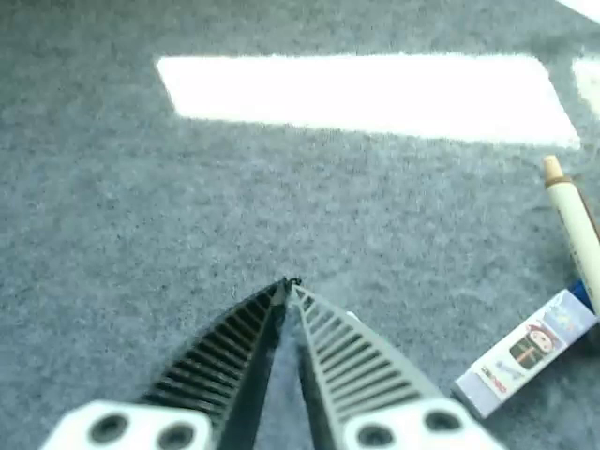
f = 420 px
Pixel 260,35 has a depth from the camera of 28.5 centimetres.
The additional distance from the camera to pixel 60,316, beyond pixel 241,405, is 13.4 centimetres.
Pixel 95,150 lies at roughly 26.7 centimetres from the camera.
